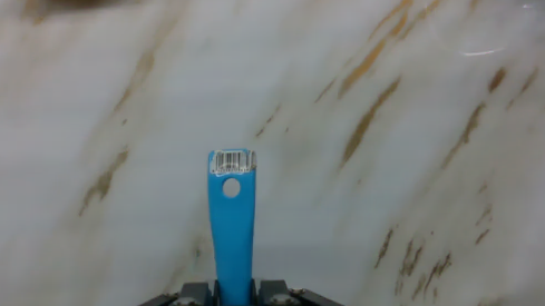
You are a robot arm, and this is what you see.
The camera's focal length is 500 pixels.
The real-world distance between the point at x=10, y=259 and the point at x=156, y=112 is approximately 0.140 metres.
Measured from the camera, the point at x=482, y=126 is 0.349 metres away.
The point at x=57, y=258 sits 0.334 metres from the camera.
